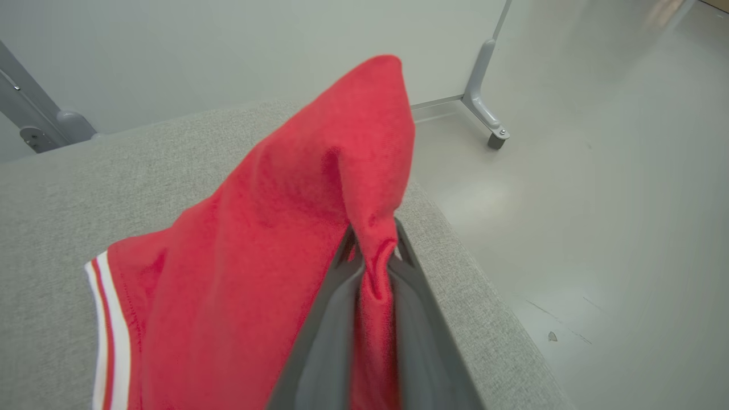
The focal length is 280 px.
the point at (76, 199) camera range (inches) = 9.0
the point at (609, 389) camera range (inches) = 16.7
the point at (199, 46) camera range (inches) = 19.9
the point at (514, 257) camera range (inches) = 22.0
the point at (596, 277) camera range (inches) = 21.4
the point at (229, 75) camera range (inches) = 22.4
